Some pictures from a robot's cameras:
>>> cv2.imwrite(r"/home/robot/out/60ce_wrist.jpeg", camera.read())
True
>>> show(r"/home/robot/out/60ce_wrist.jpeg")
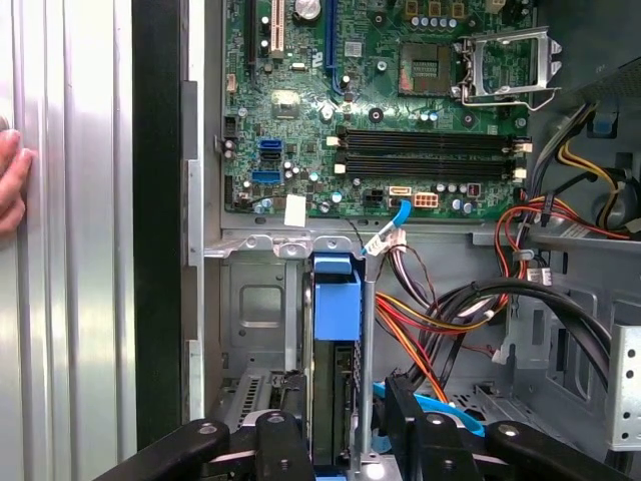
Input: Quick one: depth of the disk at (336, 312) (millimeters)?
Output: 183 mm.
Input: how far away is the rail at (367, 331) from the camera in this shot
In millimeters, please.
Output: 193 mm.
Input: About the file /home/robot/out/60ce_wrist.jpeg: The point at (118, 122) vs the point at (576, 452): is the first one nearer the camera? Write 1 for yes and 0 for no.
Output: 0
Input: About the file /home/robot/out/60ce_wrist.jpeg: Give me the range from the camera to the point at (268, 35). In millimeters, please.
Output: 308 mm.
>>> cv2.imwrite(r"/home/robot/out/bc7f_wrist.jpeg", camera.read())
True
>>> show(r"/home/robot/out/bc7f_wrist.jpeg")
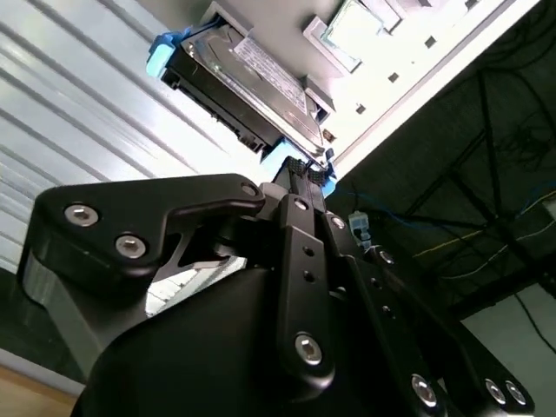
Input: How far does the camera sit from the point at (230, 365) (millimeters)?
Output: 63 mm.
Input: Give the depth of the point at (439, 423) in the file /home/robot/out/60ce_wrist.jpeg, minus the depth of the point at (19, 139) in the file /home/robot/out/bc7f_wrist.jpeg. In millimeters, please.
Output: -247 mm.
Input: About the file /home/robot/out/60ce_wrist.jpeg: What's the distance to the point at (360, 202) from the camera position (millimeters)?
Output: 320 mm.
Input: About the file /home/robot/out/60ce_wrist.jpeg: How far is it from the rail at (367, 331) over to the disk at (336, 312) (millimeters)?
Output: 22 mm.
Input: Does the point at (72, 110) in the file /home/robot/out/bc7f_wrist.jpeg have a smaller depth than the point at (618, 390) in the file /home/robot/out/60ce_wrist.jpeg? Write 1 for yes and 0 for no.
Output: 0
